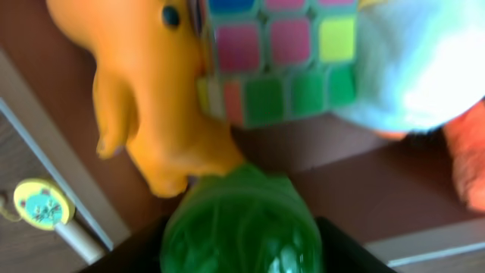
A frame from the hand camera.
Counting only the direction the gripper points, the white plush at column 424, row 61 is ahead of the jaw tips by 2 cm.
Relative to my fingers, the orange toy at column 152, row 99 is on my left.
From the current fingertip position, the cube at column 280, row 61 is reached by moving 1 cm to the right, 6 cm up and 2 cm forward.
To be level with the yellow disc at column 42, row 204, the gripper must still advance 9 cm.
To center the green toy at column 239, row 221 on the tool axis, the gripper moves 0 cm to the left and 2 cm up.
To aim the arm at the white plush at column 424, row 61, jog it 6 cm to the right and 6 cm up.
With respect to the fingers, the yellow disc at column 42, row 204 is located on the left.
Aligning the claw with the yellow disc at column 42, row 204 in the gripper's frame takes 18 cm to the left and 7 cm down.
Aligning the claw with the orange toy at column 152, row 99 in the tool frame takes 4 cm to the left and 4 cm up.
